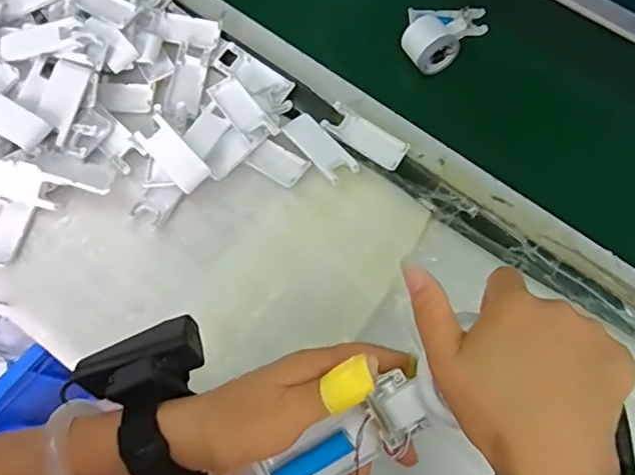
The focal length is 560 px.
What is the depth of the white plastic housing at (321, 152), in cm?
64.8
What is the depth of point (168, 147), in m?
0.628
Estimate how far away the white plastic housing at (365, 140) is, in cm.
66.9
